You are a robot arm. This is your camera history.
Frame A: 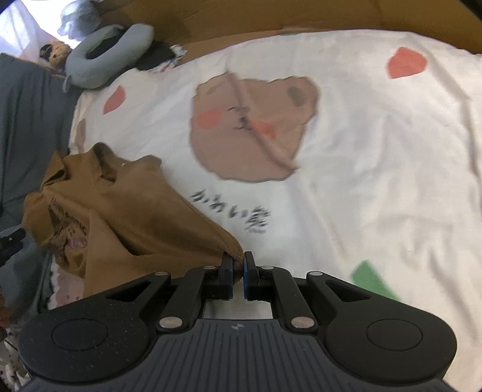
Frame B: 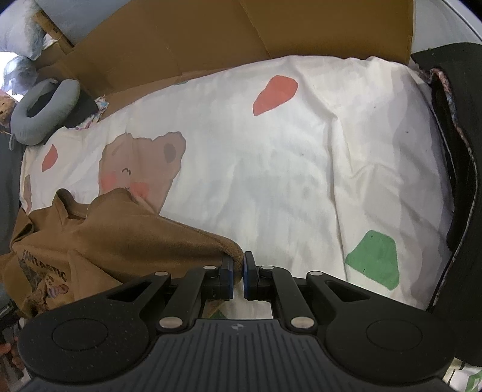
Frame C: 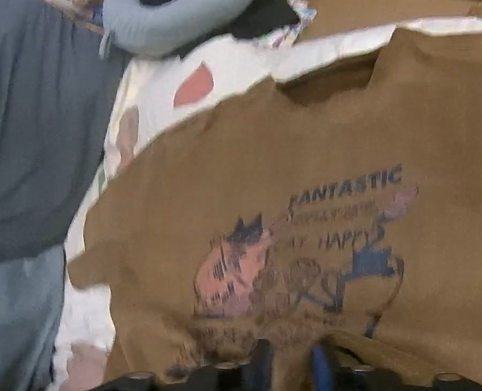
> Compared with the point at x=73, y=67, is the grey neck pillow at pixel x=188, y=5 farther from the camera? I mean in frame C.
nope
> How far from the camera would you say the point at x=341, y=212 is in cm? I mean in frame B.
Roughly 18.0 centimeters from the viewpoint.
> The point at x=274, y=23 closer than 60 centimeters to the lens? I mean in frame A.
yep
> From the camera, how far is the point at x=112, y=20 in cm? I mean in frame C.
Roughly 63.9 centimeters.
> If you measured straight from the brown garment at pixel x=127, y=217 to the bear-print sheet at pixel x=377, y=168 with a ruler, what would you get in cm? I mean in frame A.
I'd say 22.8 centimeters.
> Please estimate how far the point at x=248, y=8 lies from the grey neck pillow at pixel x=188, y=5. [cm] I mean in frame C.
Looks like 9.5 centimeters.
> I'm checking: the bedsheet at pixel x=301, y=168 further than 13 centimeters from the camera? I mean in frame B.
yep
